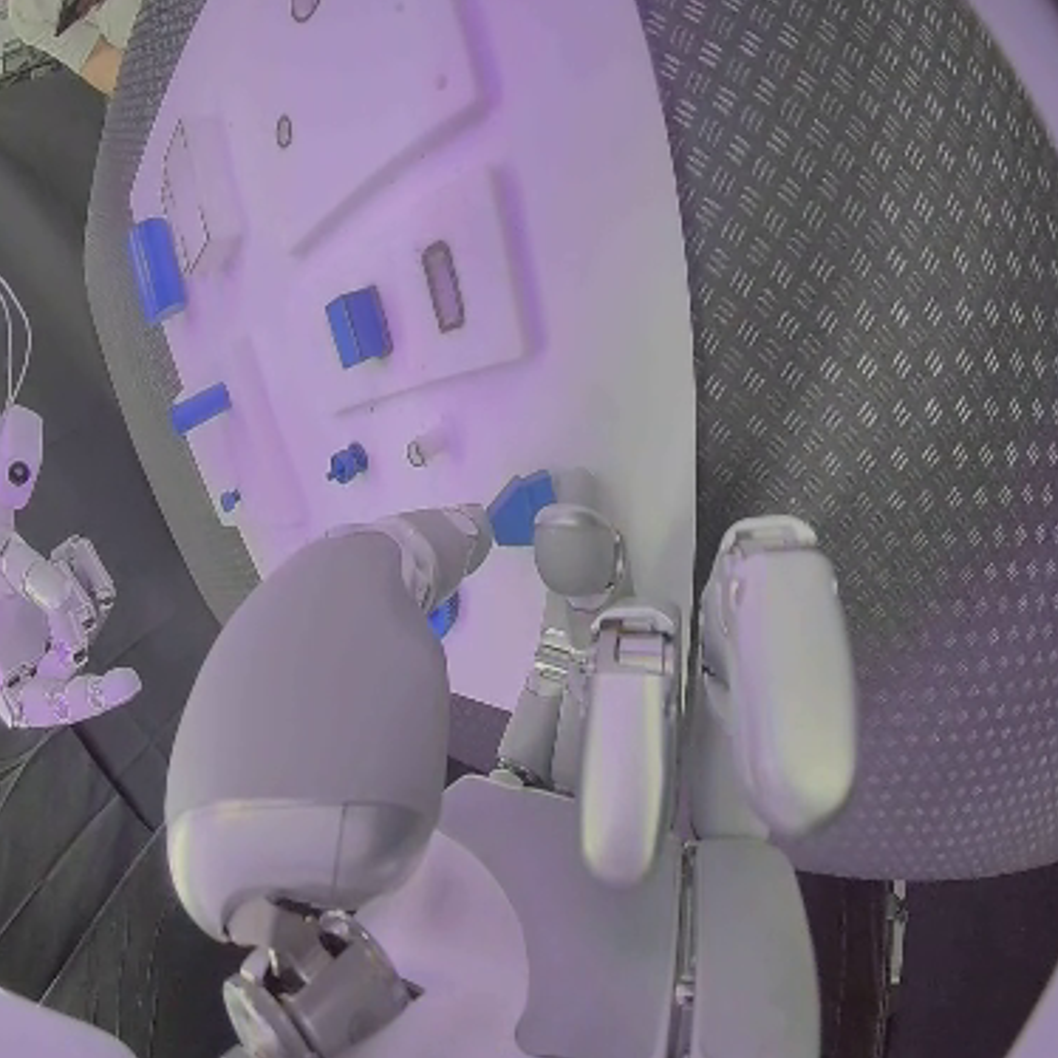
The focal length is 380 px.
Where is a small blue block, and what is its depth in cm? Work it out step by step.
Position in the image: (357, 321)
Edges: (349, 296), (367, 358)
Size in pixels = sqrt((367 - 349)^2 + (358 - 296)^2) = 65 px
Actual size ≈ 2.0 cm
Distance = focal length * actual size / size in pixels = 380 * 2.0 / 65 = 11.7 cm
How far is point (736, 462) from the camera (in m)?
0.10
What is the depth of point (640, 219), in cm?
8.4
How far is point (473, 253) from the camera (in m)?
0.10
